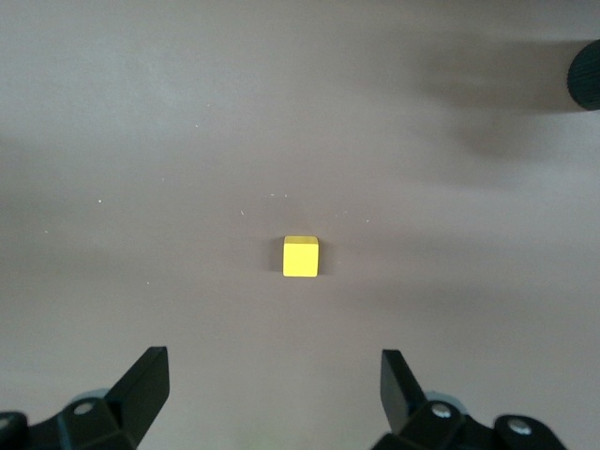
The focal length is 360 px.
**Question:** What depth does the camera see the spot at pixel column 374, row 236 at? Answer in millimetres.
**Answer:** Around 567 millimetres.

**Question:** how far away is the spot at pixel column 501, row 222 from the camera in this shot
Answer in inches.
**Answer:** 22.1 inches or so.

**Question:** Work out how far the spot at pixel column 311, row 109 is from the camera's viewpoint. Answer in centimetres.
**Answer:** That's 52.6 centimetres.

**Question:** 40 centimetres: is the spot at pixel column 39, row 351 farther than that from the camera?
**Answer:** Yes

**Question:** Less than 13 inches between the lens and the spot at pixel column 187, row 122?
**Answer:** No

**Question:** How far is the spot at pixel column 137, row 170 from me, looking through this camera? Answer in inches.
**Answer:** The spot at pixel column 137, row 170 sits about 21.5 inches away.

